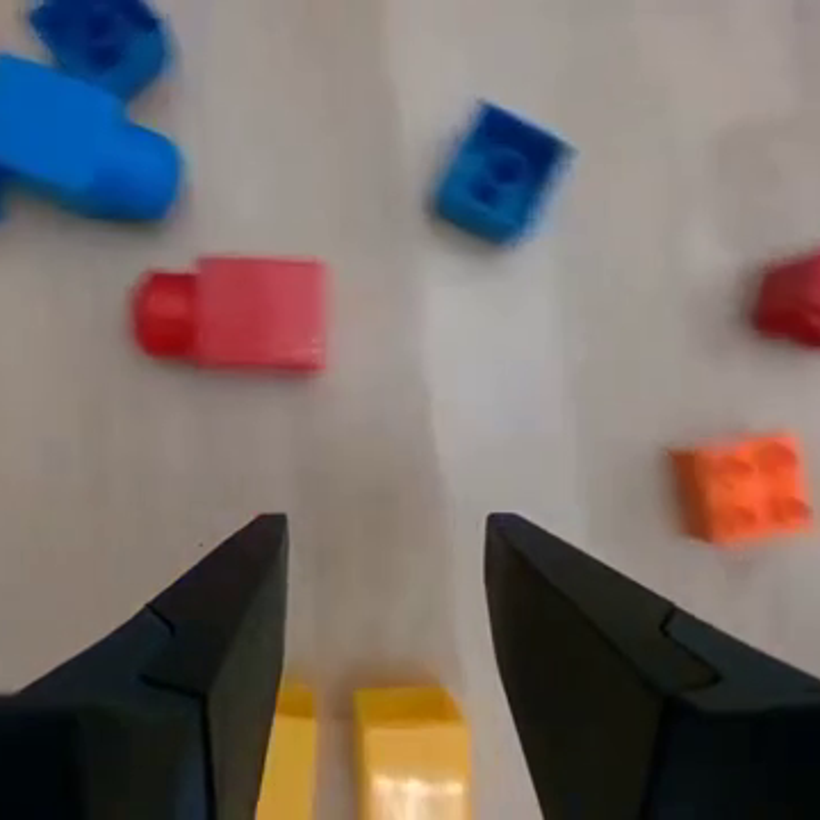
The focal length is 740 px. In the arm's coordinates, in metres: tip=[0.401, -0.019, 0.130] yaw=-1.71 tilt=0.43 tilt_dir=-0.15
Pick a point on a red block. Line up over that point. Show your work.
Red block: at (256, 313)
Where the gripper would land: (345, 497)
Gap right in the picture ≈ -0.027 m
Gap up in the picture ≈ 0.054 m
Picture right, in the arm's axes = (cos(yaw), sin(yaw)) = (cos(-1.71), sin(-1.71)) = (-0.139, -0.990)
Picture up, in the arm's axes = (-sin(yaw), cos(yaw)) = (0.990, -0.139)
Move = gap right × picture right + gap up × picture up = -0.027 × (-0.139, -0.990) + 0.054 × (0.990, -0.139) = (0.057, 0.019) m
Target = tip + move = (0.401, -0.019) + (0.057, 0.019) = (0.458, 0.000) m
Length of the move = √(0.057² + 0.019²) = 0.060 m
Lined up already (within 0.02 m)? 0.060 ≥ 0.02, so no
